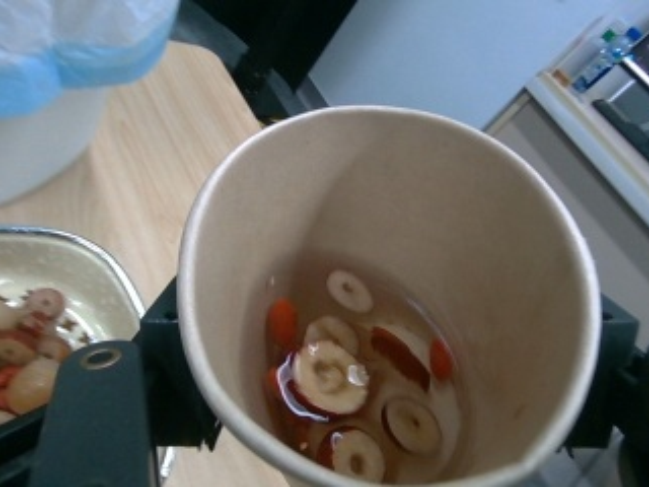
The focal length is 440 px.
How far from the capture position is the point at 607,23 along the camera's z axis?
117.9cm

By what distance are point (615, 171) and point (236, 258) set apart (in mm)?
1328

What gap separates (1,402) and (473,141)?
0.193 metres

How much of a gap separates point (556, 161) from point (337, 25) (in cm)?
81.1

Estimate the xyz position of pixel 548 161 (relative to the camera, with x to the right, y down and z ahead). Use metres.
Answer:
(0.661, -0.243, 1.288)

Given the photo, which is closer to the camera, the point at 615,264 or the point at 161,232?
the point at 161,232

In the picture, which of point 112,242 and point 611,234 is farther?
point 611,234

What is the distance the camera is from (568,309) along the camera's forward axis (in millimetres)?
73

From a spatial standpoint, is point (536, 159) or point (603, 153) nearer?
point (603, 153)

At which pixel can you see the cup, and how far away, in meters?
(408, 203), 0.112 meters

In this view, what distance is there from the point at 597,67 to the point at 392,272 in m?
1.503

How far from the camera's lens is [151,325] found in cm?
7.3

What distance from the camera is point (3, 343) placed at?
0.177m

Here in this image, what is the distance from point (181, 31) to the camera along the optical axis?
65.75 inches

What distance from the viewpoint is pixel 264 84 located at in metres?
1.779

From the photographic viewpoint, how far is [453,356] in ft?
0.375

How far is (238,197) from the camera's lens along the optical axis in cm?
8.7

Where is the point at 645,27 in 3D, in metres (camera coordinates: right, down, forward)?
(1.004, -0.675, 1.354)
